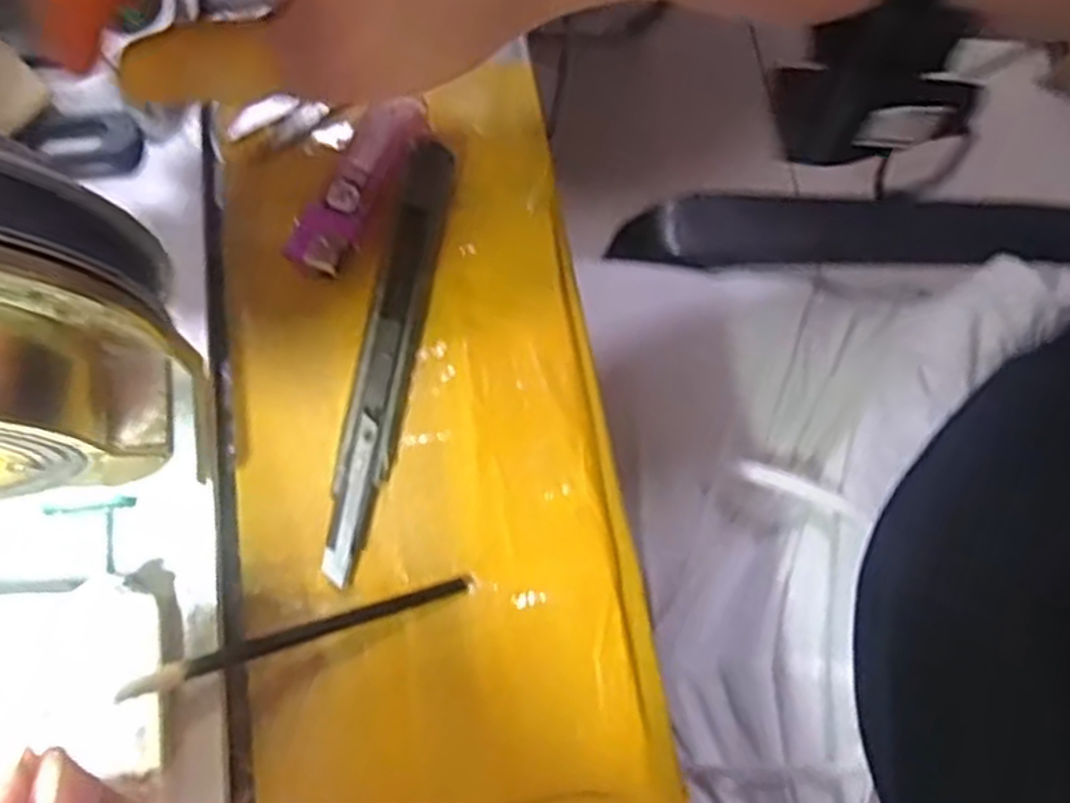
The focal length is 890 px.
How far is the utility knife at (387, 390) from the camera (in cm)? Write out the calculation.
Edge pixels: (438, 138), (336, 591)
Real size across the line of sight ≈ 16.0 cm
Apparent size = √((438 - 336)² + (591 - 138)²) = 464 px
Distance = focal length × real size / apparent size = 890 × 16.0 / 464 = 30.7 cm
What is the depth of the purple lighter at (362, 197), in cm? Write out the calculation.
Edge pixels: (411, 103), (303, 272)
Real size across the line of sight ≈ 7.3 cm
Apparent size = √((411 - 303)² + (272 - 103)²) = 201 px
Distance = focal length × real size / apparent size = 890 × 7.3 / 201 = 32.3 cm
